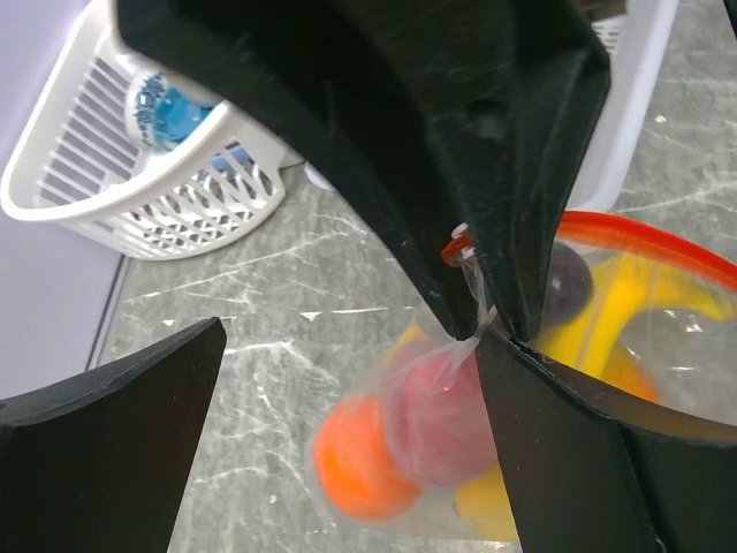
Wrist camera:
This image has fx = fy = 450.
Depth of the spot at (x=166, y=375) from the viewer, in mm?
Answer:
109 mm.
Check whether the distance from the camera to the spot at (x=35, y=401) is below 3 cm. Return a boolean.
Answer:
False
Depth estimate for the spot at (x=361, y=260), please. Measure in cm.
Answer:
Around 48 cm.
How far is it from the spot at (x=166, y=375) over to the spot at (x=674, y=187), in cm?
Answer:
It comes to 43 cm.
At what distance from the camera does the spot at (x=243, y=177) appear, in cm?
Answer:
The depth is 49 cm.
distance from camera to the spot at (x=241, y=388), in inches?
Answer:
Maybe 18 in.
